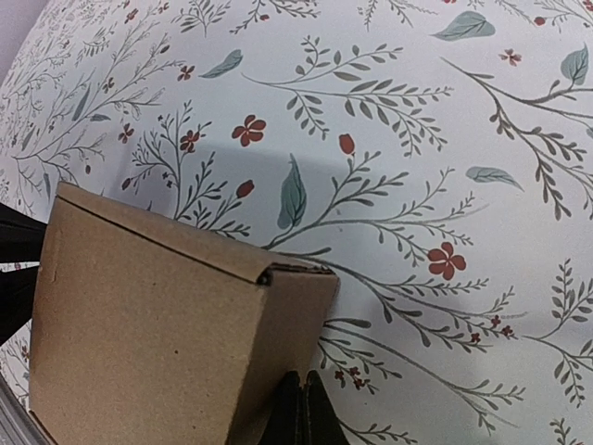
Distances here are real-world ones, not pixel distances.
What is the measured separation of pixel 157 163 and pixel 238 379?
13.5 cm

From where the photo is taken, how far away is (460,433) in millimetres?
94

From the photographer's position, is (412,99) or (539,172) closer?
(539,172)

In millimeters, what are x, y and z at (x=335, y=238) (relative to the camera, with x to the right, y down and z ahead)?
(15, 7, 125)

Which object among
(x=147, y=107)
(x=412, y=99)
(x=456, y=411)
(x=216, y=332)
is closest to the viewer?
(x=216, y=332)

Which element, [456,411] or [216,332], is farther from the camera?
[456,411]

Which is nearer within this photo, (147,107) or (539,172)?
(539,172)

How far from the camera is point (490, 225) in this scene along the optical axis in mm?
106

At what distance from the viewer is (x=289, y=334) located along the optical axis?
85 millimetres

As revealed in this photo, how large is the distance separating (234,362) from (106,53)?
0.276m

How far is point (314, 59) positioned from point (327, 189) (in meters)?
0.068

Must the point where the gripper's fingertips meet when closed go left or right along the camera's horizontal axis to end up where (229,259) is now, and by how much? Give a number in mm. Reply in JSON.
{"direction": "left", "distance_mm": 17}

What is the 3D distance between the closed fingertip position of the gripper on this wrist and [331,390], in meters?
0.028

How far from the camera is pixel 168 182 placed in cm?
15.8

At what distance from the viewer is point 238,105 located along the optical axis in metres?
0.152

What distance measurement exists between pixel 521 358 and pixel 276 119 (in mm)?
148

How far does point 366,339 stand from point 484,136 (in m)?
0.095

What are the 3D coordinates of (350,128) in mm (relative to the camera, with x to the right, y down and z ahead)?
(23, -40, 131)

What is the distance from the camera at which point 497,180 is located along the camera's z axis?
0.353 ft

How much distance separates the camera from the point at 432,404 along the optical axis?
0.330 feet

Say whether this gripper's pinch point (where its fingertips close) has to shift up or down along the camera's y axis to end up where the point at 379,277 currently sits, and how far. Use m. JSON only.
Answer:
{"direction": "up", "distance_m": 0.031}

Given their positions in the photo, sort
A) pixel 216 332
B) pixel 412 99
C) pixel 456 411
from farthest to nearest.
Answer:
1. pixel 412 99
2. pixel 456 411
3. pixel 216 332

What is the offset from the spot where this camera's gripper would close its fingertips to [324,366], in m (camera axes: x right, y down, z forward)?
(0.010, 0.005, 0.024)

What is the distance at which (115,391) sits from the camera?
0.076 meters

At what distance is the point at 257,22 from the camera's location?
16.0 centimetres

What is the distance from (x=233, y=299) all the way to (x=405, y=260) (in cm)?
7.2

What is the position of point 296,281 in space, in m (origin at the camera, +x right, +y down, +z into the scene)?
(0.000, 0.015, 0.080)
